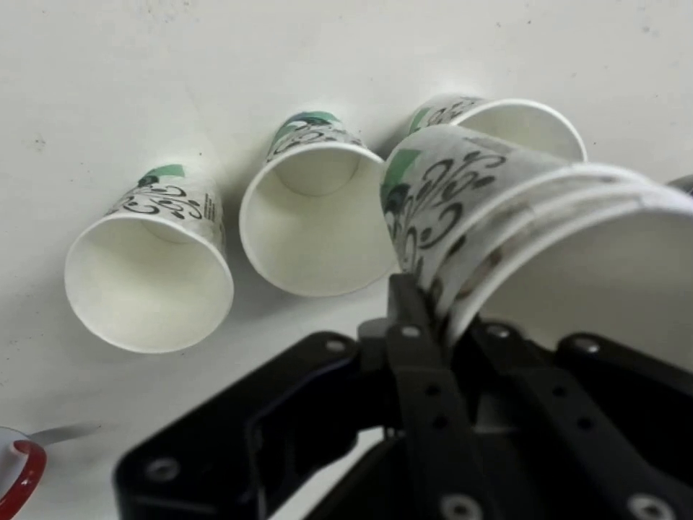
The real-world width of the patterned white paper cup at pixel [149, 287] is close to 8 cm.
From the lens, the patterned white paper cup at pixel [149, 287] is about 34 cm away.
